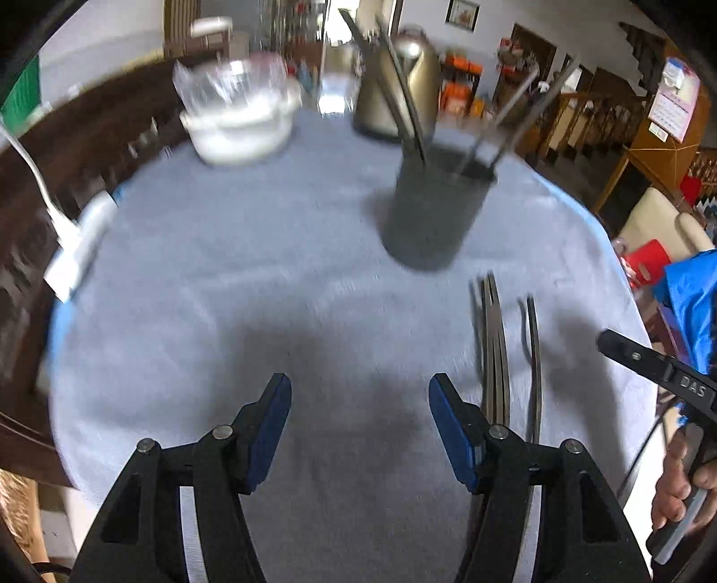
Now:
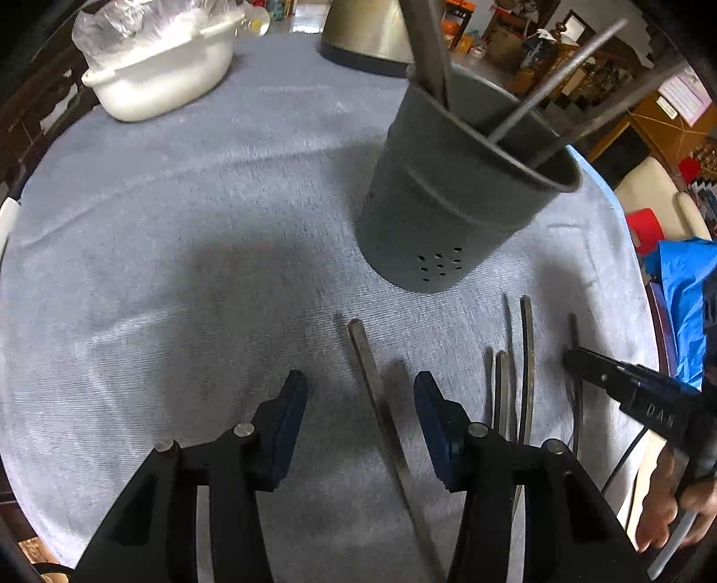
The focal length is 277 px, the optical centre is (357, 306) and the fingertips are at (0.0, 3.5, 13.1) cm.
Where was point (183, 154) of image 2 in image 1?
[260, 193]
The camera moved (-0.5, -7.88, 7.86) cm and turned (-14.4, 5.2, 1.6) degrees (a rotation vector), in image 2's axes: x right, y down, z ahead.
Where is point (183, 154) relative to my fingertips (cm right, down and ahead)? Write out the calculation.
Match in image 1: (260, 193)
Lens distortion: too large to triangulate
Depth by eye: about 16.8 cm
Right of the camera: about -14.3 cm
Down from the camera: about -12.5 cm
Offset = (right, down, depth) - fingertips = (-14.3, -12.5, 16.8) - (0.0, 3.5, 13.1) = (-14.3, -16.0, 3.7) cm
Between the fingers? no
